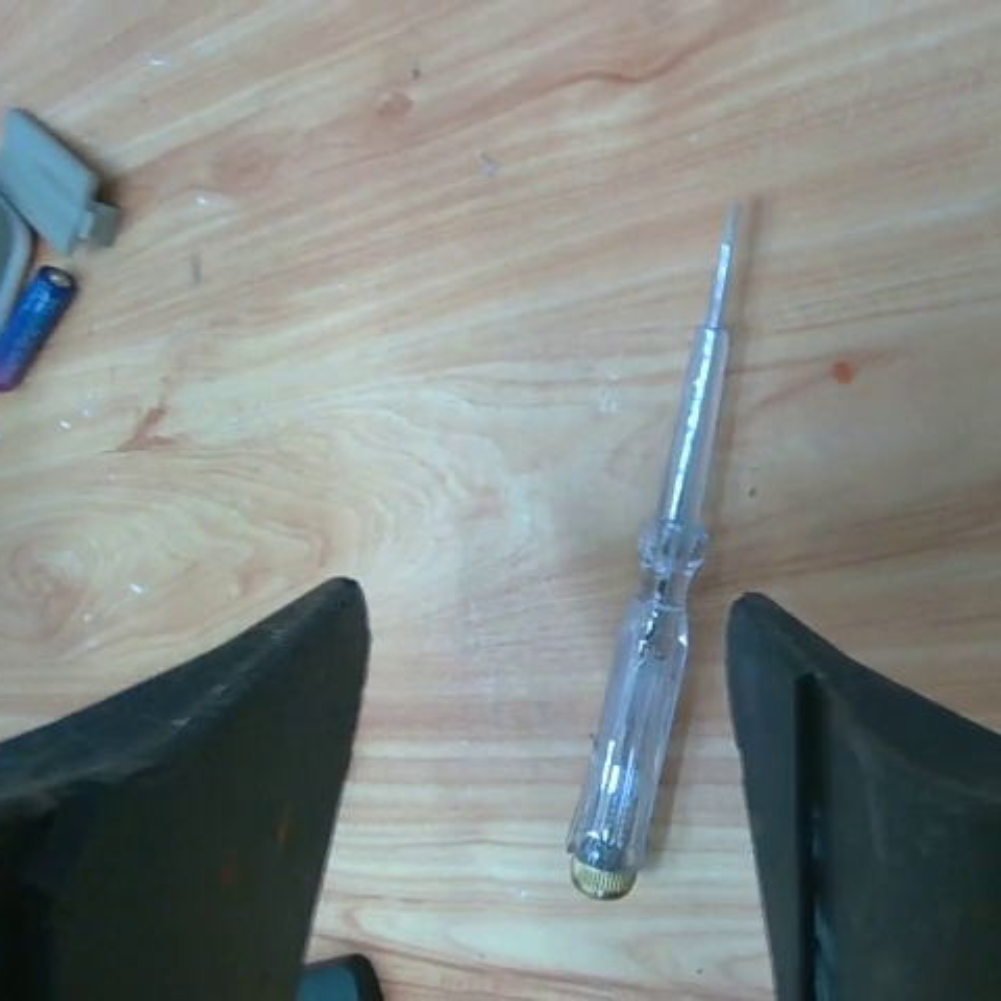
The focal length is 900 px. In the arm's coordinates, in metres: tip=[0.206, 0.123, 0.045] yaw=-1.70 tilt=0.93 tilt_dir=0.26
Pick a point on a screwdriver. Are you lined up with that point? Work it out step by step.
Screwdriver: at (616, 812)
Where the gripper would land if lowered straight down: (624, 580)
Error right in the image ~ 0.003 m
Error up in the image ~ -0.043 m
Image right, in the arm's axes = (cos(yaw), sin(yaw)) = (cos(-1.70), sin(-1.70)) = (-0.129, -0.992)
Image up, in the arm's axes = (-sin(yaw), cos(yaw)) = (0.992, -0.129)
Move = error right * image right + error up * image up = 0.003 * (-0.129, -0.992) + (-0.043) * (0.992, -0.129) = (-0.043, 0.003) m
Target = tip + move = (0.206, 0.123) + (-0.043, 0.003) = (0.163, 0.126) m
Distance to move = sqrt((-0.043)**2 + 0.003**2) = 0.043 m
Lined up (within 0.02 m)? 0.043 >= 0.02, so no
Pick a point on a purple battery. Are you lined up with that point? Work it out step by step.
Purple battery: at (51, 290)
Where the gripper would land if lowered straight down: (624, 580)
Error right in the image ~ -0.170 m
Error up in the image ~ 0.072 m
Image right, in the arm's axes = (cos(yaw), sin(yaw)) = (cos(-1.70), sin(-1.70)) = (-0.129, -0.992)
Image up, in the arm's axes = (-sin(yaw), cos(yaw)) = (0.992, -0.129)
Move = error right * image right + error up * image up = -0.170 * (-0.129, -0.992) + 0.072 * (0.992, -0.129) = (0.093, 0.159) m
Target = tip + move = (0.206, 0.123) + (0.093, 0.159) = (0.299, 0.282) m
Distance to move = sqrt(0.093**2 + 0.159**2) = 0.184 m
Lined up (within 0.02 m)? 0.184 >= 0.02, so no
